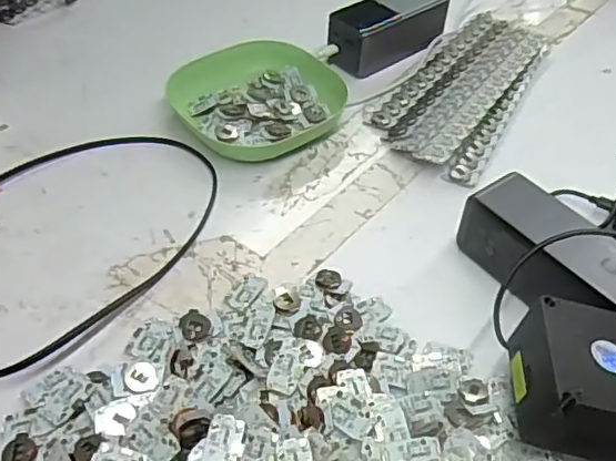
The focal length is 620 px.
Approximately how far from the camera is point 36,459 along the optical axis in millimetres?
332

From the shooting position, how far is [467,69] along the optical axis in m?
0.601

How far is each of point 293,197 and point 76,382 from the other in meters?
0.210

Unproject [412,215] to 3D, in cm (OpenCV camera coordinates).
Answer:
(8.1, -1.2, 47.6)

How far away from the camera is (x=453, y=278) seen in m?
0.432

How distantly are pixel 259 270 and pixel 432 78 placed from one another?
0.947 ft

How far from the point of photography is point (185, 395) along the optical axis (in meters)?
0.348

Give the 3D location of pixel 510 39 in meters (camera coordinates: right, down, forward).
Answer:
(0.212, -0.201, 0.639)

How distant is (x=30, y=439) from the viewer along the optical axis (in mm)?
338

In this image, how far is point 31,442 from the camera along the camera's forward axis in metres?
0.338

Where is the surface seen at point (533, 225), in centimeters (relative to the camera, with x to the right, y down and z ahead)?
(14.7, -0.3, 39.7)

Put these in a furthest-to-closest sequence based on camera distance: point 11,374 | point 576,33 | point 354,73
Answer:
point 576,33
point 354,73
point 11,374

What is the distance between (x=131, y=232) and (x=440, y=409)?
0.252 m

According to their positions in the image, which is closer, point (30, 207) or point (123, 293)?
point (123, 293)

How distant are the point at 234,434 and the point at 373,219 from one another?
0.207 m

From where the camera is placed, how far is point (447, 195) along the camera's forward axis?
1.604 ft

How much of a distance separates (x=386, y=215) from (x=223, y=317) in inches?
6.10

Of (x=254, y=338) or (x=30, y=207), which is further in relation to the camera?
(x=30, y=207)

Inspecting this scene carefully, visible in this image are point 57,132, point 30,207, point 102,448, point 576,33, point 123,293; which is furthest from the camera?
point 576,33

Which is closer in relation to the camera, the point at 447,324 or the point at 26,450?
the point at 26,450

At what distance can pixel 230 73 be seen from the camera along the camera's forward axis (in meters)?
0.583

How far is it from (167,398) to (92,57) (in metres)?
0.408

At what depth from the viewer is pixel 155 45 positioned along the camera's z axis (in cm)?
64.0
